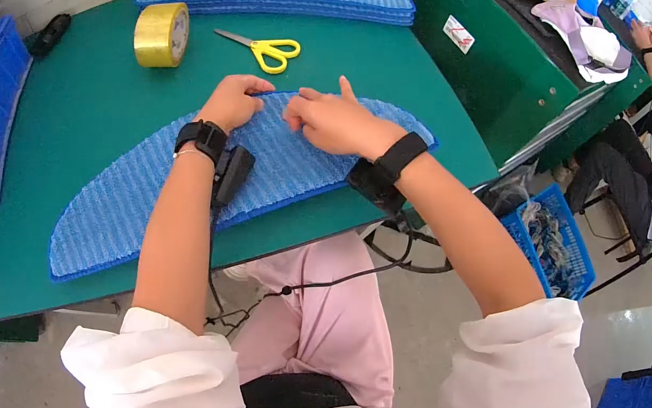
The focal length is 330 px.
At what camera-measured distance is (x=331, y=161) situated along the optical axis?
0.388m

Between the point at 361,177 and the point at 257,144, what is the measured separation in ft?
0.446

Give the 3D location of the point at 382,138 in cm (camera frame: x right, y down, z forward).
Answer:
(5.5, -6.2, 30.9)

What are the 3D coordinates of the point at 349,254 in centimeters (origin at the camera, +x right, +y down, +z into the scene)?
(3.7, 7.6, 49.4)

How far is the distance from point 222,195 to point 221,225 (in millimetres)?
33

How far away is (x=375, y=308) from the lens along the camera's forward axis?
48.7 centimetres

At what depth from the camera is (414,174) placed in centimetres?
30.0

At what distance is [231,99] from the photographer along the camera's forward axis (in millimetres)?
346

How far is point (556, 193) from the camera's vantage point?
1.183m

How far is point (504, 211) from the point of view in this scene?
1.170 metres

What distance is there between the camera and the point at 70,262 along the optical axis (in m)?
0.282

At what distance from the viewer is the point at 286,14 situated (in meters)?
0.502

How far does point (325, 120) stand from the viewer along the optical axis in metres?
0.336

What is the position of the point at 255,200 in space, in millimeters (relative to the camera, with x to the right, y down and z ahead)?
(-78, -4, 357)
